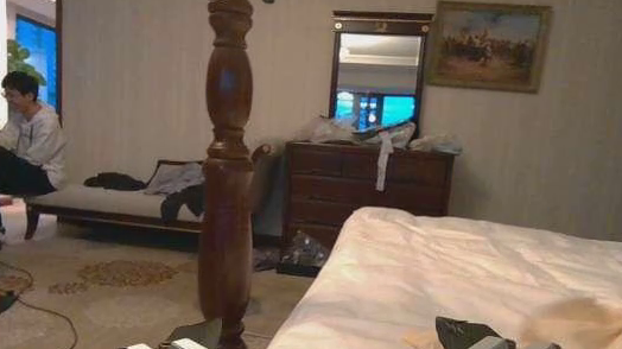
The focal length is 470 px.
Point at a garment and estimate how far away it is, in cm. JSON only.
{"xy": [37, 139], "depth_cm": 323.7}
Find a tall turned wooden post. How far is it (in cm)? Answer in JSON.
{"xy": [224, 264], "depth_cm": 82.1}
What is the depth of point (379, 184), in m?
3.27
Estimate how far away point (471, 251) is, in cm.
126.5
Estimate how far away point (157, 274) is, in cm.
292.5
